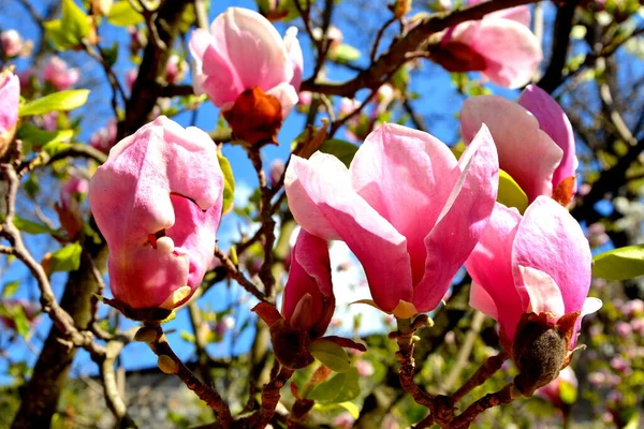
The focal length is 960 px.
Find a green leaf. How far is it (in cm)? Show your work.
Location: (56, 102)
Endpoints: (18, 112), (88, 94)
Span in the image = √((88 - 18)² + (112 - 94)²) = 72 px
Real span ≈ 4.4 cm
Depth = focal length · real span / span in the image = 960 · 4.4 / 72 = 58.7 cm
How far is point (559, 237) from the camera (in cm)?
40.8
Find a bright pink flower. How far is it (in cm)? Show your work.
Location: (399, 210)
Endpoints: (288, 193), (485, 223)
Span in the image = √((485 - 288)² + (223 - 193)²) = 199 px
Real span ≈ 8.2 cm
Depth = focal length · real span / span in the image = 960 · 8.2 / 199 = 39.6 cm
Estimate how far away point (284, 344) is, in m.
0.412
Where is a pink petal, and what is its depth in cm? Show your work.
Location: (158, 207)
Endpoints: (147, 306), (169, 119)
Span in the image = √((169 - 147)² + (306 - 119)²) = 188 px
Real span ≈ 7.8 cm
Depth = focal length · real span / span in the image = 960 · 7.8 / 188 = 39.8 cm
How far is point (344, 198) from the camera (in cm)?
38.4
